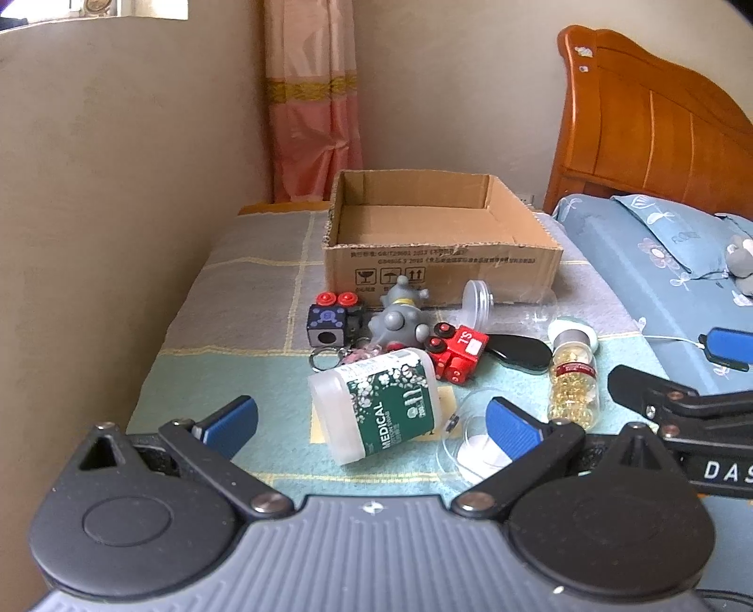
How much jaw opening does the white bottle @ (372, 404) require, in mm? Approximately 83 millimeters
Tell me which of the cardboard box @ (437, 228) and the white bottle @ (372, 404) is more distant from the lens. The cardboard box
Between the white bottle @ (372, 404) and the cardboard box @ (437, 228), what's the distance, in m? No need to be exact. Approximately 0.33 meters
